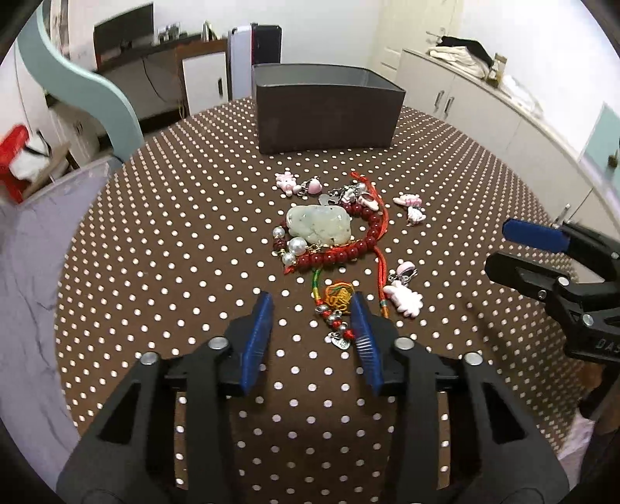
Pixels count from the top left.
Q: the depth at the pale jade pendant near (x=319, y=225)? Roughly is fine.
A: I'd say 0.15 m.
Q: Given 0.06 m, is the dotted counter near (x=174, y=240) nearer the camera than that?
A: No
Q: Camera distance of point (x=288, y=302)? Roughly is fine.
A: Maybe 0.13 m.
Q: Distance of the dark tin near (x=328, y=109) from the lens? Roughly is fine.
A: The depth is 0.19 m.
Q: Which is closer to where the photo was taken from, point (x=230, y=169) or point (x=166, y=345)?
A: Should be point (x=166, y=345).
Q: Give an estimate of the distance between the dotted counter near (x=174, y=240) and the pale jade pendant near (x=319, y=225). Roughly is fine.
A: It's about 0.10 m.
